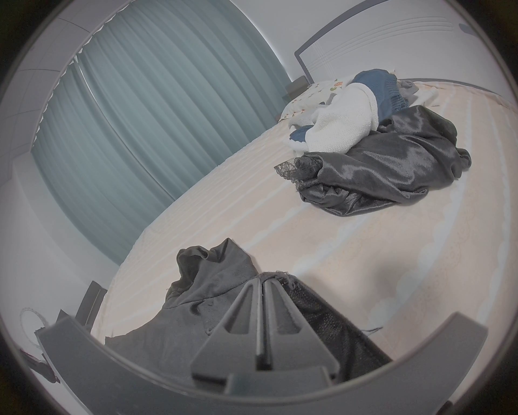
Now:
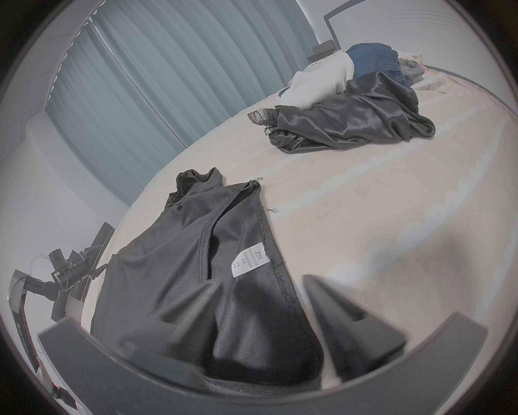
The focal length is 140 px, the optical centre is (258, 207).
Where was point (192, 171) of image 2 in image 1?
[198, 248]
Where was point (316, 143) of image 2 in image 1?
[377, 200]
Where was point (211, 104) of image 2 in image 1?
[197, 154]
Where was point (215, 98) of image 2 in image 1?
[199, 148]
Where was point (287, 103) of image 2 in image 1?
[322, 149]
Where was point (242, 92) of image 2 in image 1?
[226, 139]
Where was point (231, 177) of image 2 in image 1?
[264, 258]
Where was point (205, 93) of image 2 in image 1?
[190, 143]
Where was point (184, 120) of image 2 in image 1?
[170, 172]
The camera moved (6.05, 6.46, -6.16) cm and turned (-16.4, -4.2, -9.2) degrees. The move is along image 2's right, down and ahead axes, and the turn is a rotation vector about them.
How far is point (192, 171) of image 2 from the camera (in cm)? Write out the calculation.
In image 1: (198, 248)
Lens distortion: too large to triangulate
Depth: about 27.0 cm
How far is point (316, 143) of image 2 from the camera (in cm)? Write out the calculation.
In image 1: (377, 200)
Lens distortion: too large to triangulate
Depth: about 16.6 cm
